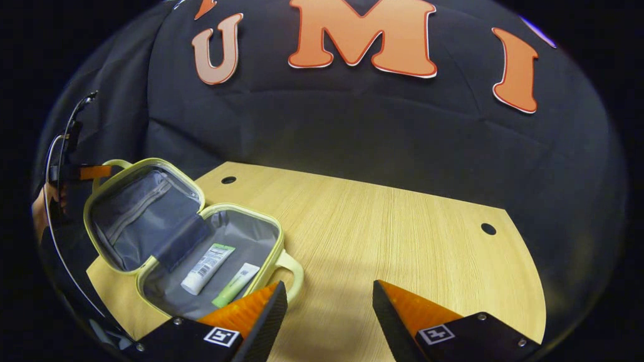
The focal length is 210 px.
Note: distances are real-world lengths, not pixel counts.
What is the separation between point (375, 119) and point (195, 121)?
698 mm

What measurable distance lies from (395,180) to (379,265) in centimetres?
31.4

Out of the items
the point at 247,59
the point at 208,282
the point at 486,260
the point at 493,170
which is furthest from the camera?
the point at 247,59

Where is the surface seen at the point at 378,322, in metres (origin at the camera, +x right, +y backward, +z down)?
(0.090, -0.237, 0.253)

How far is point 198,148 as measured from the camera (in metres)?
0.765

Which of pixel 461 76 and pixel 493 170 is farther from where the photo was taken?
pixel 493 170

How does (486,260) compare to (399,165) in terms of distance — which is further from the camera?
(399,165)

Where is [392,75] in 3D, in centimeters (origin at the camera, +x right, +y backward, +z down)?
(16.2, -39.4, -28.7)

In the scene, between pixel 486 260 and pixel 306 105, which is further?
pixel 306 105

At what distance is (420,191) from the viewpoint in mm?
571

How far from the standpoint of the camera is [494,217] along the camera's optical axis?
0.456 m

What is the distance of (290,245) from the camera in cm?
40.6

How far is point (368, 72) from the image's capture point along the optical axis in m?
0.412

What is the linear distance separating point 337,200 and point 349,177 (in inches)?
4.63

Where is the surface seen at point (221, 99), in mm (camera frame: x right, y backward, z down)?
(-347, -587, -329)

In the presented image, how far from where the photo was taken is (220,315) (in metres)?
0.080

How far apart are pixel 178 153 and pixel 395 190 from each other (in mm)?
912

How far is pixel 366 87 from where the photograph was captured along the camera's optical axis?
1.440 ft

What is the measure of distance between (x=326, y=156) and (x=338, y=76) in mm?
278

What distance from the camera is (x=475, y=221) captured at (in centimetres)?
44.8

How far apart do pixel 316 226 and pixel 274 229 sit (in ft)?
0.390

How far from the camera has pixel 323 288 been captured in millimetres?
307

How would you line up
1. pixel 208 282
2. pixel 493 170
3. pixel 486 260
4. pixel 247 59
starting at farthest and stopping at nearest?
1. pixel 247 59
2. pixel 493 170
3. pixel 486 260
4. pixel 208 282
